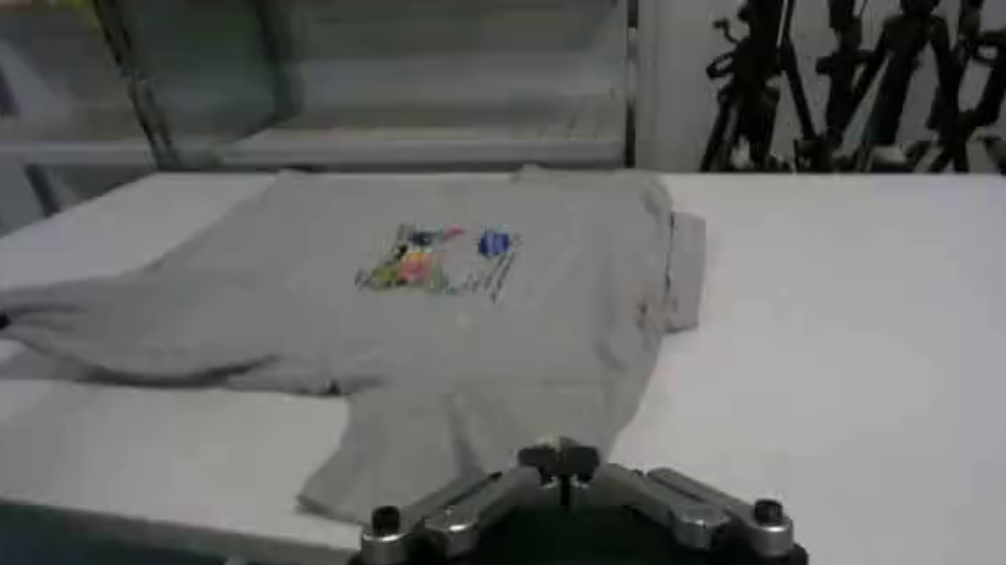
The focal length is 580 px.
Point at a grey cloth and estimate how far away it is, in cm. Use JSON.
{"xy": [473, 300], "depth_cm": 50.7}
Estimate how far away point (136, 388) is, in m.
0.434
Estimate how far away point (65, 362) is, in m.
0.470
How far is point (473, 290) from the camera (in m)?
0.522
